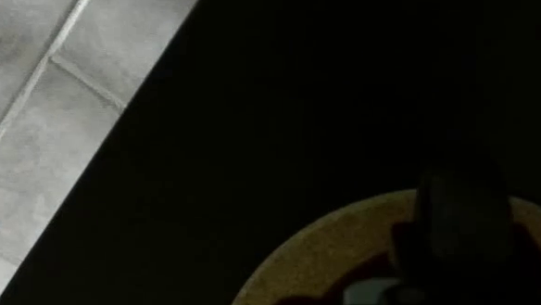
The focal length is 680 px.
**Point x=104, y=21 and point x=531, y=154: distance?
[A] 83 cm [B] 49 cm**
A

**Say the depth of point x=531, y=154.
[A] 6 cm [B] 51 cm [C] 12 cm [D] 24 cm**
D

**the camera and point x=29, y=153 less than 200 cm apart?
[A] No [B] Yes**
B

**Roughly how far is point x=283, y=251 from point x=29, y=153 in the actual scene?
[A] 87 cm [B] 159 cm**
A

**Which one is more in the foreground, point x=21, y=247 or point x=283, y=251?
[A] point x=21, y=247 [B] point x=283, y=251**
B

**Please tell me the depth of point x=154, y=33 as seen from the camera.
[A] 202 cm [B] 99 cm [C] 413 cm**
B

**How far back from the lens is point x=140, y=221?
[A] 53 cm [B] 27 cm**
B

